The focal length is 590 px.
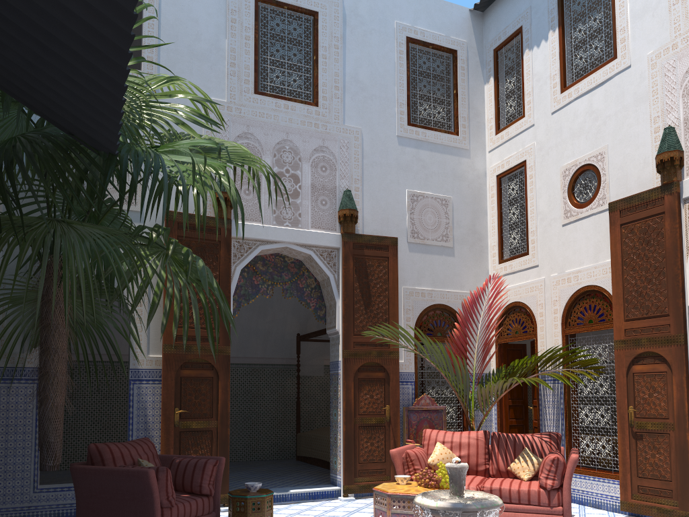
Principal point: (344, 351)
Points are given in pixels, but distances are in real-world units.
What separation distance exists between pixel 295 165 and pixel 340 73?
43.9 inches

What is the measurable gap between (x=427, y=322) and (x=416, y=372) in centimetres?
55

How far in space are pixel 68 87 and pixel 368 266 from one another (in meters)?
3.59

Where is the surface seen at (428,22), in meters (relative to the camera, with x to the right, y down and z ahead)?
(0.90, -3.54, 6.34)

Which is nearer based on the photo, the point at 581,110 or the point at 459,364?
the point at 459,364

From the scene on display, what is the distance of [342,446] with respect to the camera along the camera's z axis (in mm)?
5569

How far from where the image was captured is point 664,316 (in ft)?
14.4

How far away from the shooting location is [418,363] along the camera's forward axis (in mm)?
8974

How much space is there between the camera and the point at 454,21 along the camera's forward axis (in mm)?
6487

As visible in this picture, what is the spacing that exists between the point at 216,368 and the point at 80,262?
8.06 feet

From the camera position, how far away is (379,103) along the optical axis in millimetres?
6025

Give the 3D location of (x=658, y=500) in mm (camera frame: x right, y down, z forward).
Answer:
(2337, 1108, 4389)

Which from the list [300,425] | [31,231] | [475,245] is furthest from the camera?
[300,425]

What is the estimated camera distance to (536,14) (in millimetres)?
5850

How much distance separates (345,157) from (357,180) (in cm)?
26

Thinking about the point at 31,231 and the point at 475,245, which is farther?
the point at 475,245

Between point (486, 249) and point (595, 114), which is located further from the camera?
point (486, 249)

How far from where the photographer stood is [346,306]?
5621 mm

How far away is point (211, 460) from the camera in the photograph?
3.95 m

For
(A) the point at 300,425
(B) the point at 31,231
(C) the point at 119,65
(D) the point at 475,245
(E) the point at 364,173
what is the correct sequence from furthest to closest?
(A) the point at 300,425
(D) the point at 475,245
(E) the point at 364,173
(B) the point at 31,231
(C) the point at 119,65

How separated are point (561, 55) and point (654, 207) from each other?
2000 millimetres

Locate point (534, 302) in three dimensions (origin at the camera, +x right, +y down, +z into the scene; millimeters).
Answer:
(1857, -479, 5759)

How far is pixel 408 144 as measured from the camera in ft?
20.1
